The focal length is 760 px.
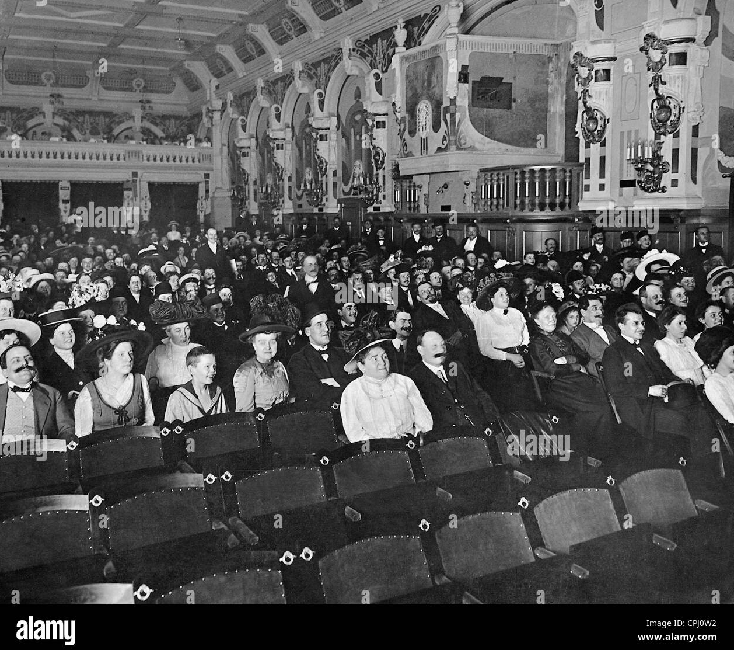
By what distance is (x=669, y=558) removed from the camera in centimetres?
370

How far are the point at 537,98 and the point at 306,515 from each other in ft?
40.5

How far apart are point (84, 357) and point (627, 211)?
9013mm

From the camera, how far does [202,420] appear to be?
18.1 ft

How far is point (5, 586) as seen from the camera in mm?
3266

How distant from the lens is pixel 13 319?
583cm

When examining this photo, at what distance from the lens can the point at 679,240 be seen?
11161 millimetres

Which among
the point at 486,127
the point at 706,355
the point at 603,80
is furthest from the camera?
the point at 486,127

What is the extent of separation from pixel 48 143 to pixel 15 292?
54.7ft

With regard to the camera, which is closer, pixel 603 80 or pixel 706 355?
pixel 706 355

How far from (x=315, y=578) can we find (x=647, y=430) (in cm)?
356

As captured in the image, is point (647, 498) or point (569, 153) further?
point (569, 153)

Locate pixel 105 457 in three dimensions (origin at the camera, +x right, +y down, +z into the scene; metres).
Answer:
(-1.72, 0.87, 4.99)

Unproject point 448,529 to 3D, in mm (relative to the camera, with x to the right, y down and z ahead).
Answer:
(419, 1050, 3902)

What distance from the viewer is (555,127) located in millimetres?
14679

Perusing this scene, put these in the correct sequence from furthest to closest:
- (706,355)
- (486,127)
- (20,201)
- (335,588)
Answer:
(20,201)
(486,127)
(706,355)
(335,588)

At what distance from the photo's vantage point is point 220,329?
300 inches

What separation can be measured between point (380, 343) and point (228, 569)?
276cm

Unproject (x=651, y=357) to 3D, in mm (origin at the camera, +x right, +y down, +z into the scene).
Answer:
(2494, 281, 6648)

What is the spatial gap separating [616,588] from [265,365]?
11.9ft

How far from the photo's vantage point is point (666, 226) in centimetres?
1134

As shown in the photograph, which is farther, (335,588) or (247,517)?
(247,517)

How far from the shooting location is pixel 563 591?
3532 millimetres
